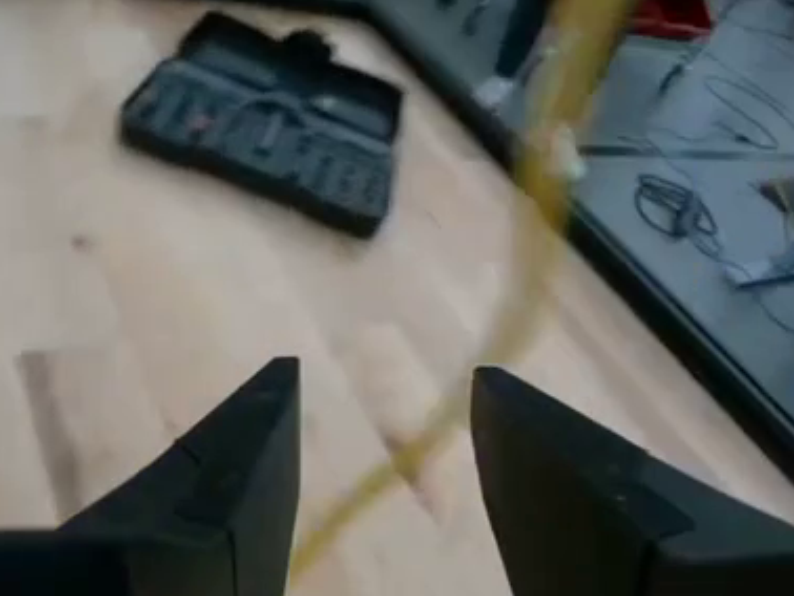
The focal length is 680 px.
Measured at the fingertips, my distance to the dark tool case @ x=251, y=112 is 32 centimeters.
